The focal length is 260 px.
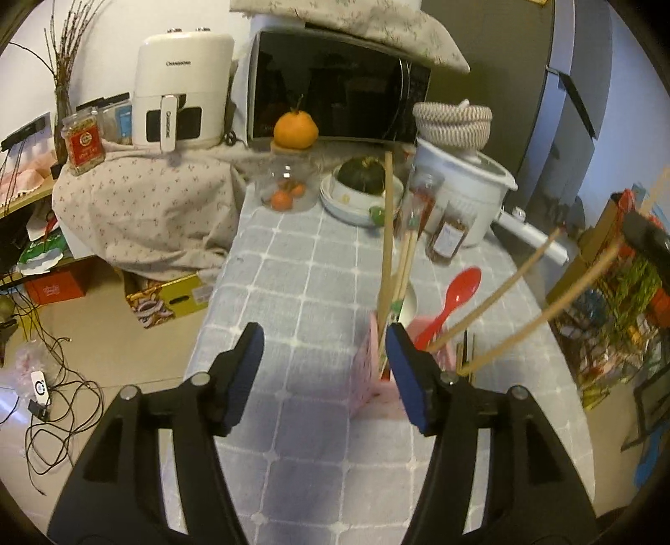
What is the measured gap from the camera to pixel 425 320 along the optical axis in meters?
0.223

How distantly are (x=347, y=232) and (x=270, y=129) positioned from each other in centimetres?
27.0

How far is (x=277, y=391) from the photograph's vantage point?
0.806ft

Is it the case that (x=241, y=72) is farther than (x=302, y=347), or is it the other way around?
(x=241, y=72)

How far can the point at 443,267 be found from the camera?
1.453 ft

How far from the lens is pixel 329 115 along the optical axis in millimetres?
504

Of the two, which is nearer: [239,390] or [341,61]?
[239,390]

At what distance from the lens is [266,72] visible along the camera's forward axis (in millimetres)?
387

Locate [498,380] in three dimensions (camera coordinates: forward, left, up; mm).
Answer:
(273, -245, -164)

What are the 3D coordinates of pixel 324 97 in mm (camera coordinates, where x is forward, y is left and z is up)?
(469, -2, 356)

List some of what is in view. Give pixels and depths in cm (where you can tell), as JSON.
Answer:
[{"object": "grey checked tabletop", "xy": [302, 294], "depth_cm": 35.2}, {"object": "tall wooden stick", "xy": [386, 235]}, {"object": "red plastic spoon", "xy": [454, 298], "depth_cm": 21.8}, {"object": "pink utensil holder", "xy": [373, 369], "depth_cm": 17.8}]

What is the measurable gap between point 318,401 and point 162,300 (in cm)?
51.0

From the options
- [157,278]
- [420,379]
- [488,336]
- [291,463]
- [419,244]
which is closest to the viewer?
[420,379]

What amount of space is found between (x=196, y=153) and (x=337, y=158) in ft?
1.114

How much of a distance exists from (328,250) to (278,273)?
99 millimetres

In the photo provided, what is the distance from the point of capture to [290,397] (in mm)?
243

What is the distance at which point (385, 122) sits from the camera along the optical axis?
0.559 meters

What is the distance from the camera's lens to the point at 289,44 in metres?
0.358
